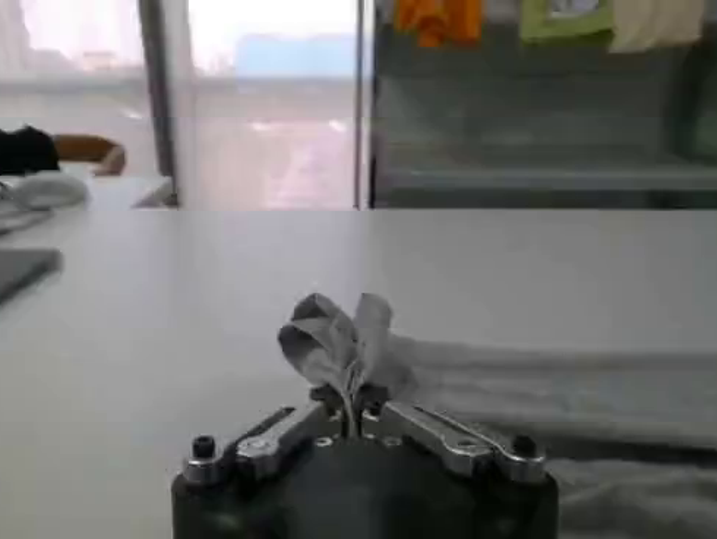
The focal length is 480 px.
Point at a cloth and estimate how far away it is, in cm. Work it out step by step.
Location: (637, 32)
Endpoints: (615, 26), (701, 26)
Apparent size = 701 - 615 = 86 px
True size ~ 18.4 cm
Distance = focal length * true size / apparent size = 480 * 18.4 / 86 = 102.7 cm
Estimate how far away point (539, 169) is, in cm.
118.1
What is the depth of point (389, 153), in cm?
135.1
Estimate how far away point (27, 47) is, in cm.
167.3
